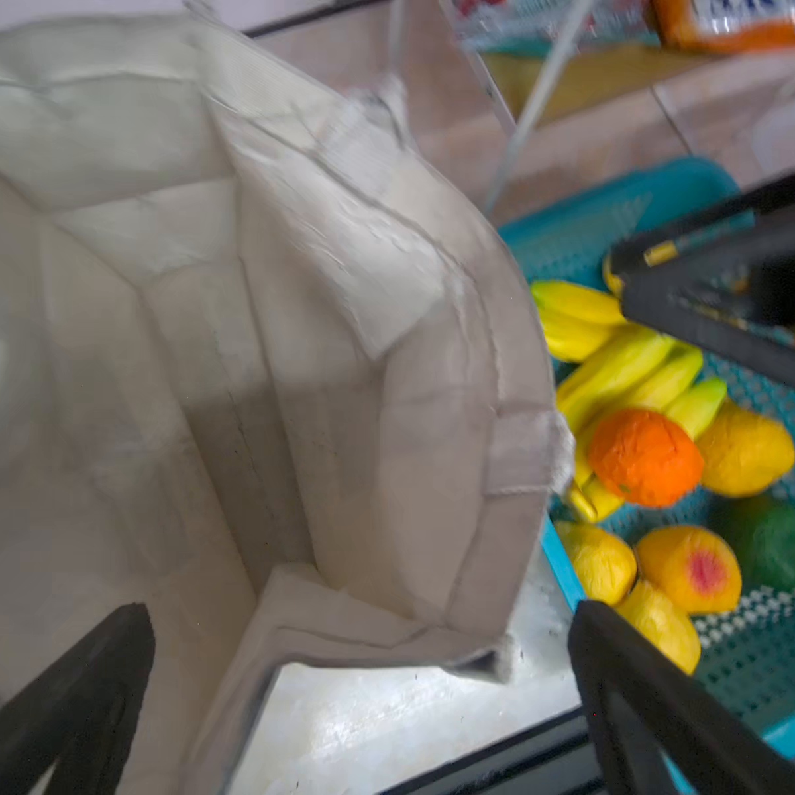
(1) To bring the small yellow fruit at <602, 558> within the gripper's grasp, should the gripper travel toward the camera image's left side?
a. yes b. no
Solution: b.
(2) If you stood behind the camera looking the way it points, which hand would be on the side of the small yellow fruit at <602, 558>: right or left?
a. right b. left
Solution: a.
